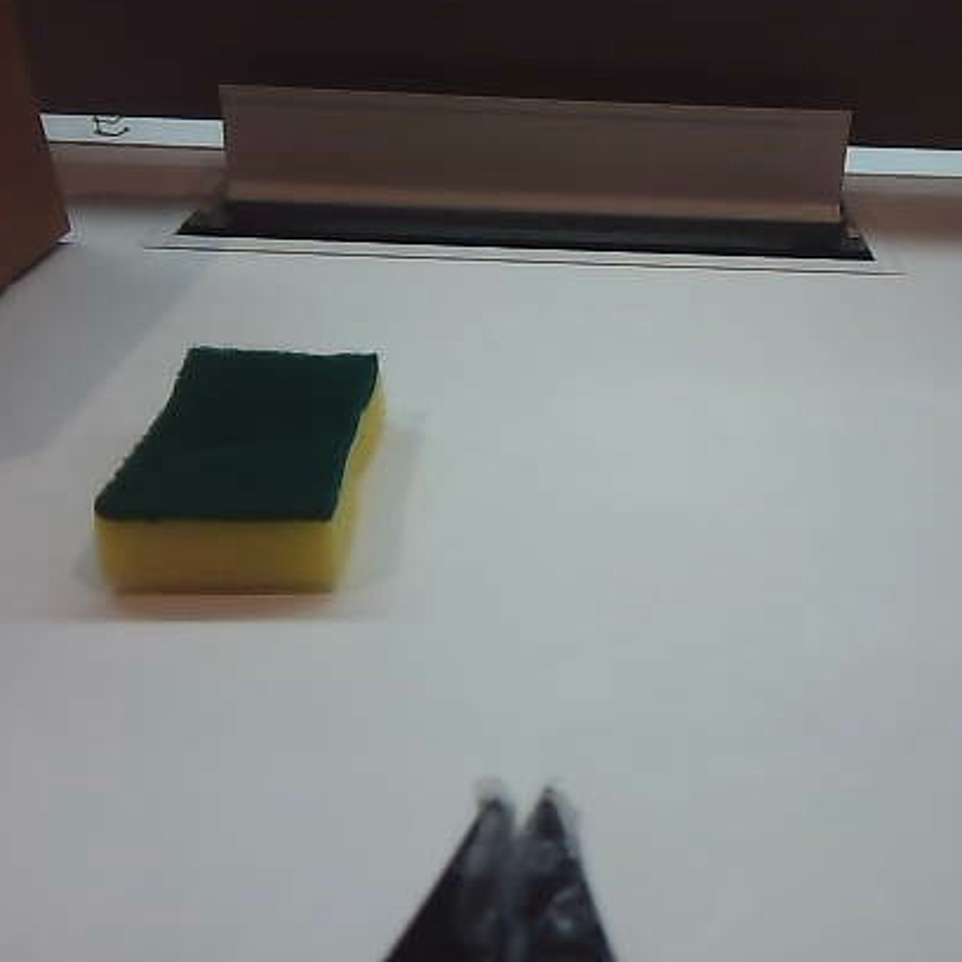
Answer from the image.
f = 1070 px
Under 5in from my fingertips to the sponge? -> No.
